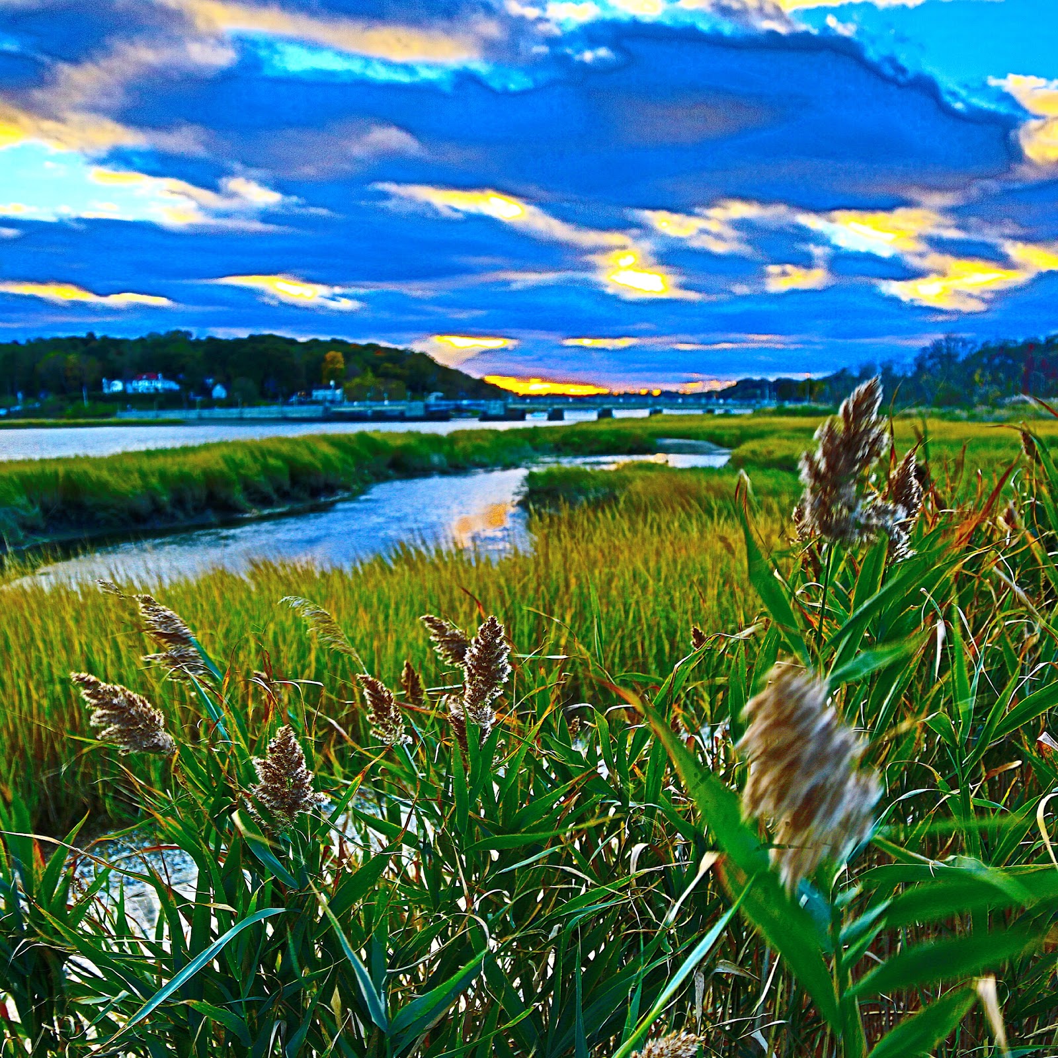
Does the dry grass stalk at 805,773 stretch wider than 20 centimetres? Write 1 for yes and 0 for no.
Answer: 0
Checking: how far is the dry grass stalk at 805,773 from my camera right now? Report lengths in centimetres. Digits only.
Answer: 114.1
